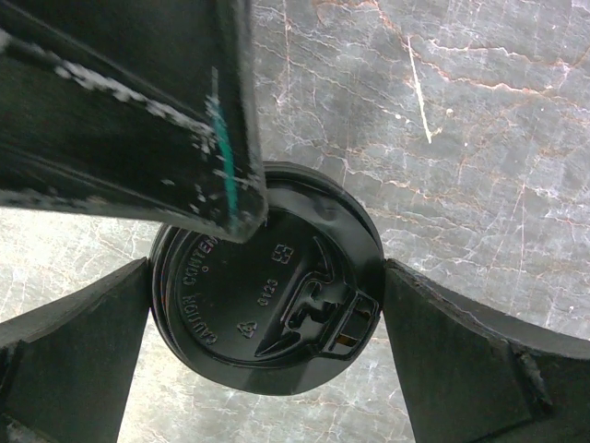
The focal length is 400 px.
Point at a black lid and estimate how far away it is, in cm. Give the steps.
Position in the image: (268, 302)
Edge pixels: (171, 349), (372, 226)
Span in pixels = √((372 − 171)² + (349 − 226)²) = 236 px
Real span ≈ 8.3 cm
Depth = focal length × real span ÷ span in pixels = 400 × 8.3 ÷ 236 = 14.1 cm
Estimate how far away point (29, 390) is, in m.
0.073
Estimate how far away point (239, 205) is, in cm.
9.4
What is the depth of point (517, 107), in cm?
26.2
